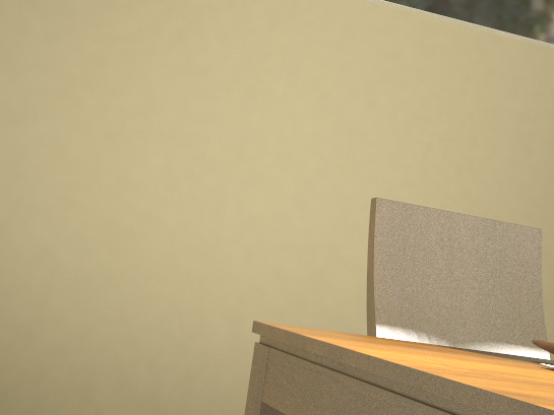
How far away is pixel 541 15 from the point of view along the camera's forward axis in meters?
4.69

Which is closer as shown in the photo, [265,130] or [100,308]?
[100,308]

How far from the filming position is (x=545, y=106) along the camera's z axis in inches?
179

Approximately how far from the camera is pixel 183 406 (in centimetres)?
389

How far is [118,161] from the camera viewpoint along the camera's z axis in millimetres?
3829

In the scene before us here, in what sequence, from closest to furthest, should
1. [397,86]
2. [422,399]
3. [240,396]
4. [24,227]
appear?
1. [422,399]
2. [24,227]
3. [240,396]
4. [397,86]

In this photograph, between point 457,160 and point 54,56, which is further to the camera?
point 457,160

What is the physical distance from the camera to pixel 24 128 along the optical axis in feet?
12.2

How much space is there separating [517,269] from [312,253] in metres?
2.49

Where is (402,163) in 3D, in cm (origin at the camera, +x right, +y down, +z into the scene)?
(59, -21, 427)

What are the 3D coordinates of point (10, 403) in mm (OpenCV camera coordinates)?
(-1089, 802, 3654)

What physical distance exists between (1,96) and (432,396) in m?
3.20

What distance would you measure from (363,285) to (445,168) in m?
0.70

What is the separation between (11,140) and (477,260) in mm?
2556

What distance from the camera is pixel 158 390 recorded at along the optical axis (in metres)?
3.86

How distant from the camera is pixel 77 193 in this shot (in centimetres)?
377

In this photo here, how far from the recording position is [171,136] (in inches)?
154

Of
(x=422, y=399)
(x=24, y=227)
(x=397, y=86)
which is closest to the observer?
(x=422, y=399)

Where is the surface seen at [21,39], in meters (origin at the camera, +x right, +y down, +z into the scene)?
(-1.05, -0.70, 3.71)

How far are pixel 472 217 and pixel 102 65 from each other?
2528 millimetres

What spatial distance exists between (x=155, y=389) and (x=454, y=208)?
166 centimetres

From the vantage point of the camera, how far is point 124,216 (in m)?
3.83

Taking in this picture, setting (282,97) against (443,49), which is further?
(443,49)
